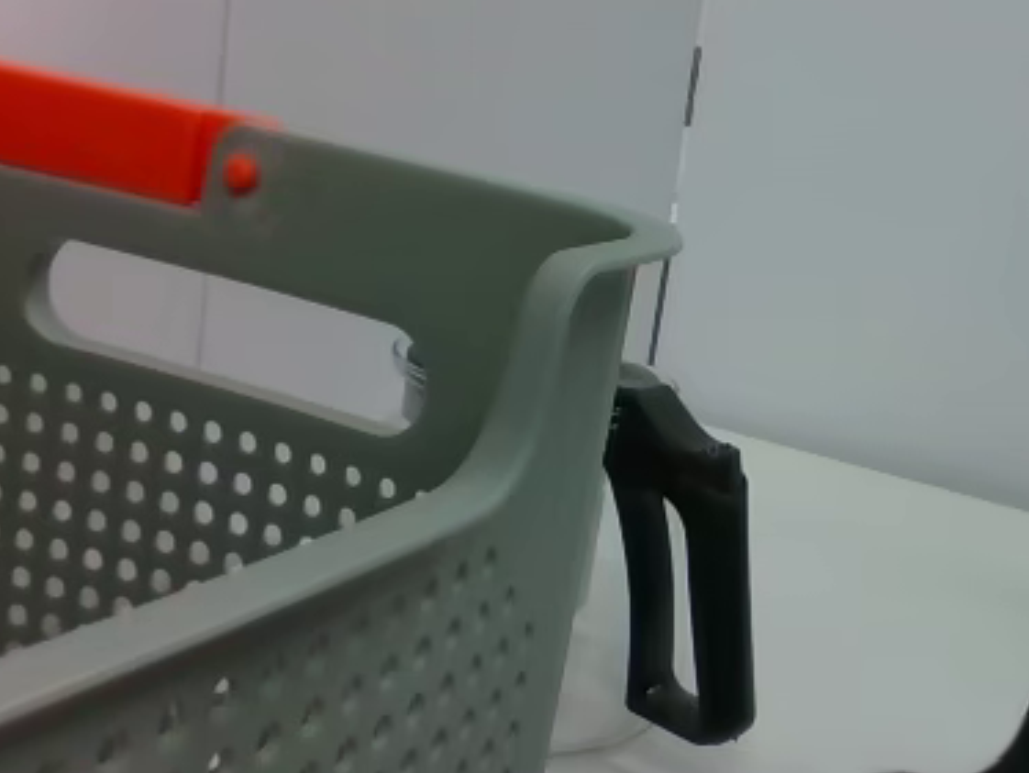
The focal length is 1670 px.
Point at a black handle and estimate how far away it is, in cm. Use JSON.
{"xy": [667, 460], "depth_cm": 48.7}
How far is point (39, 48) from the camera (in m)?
0.495
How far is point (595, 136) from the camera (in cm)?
83.0
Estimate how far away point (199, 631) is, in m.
0.200
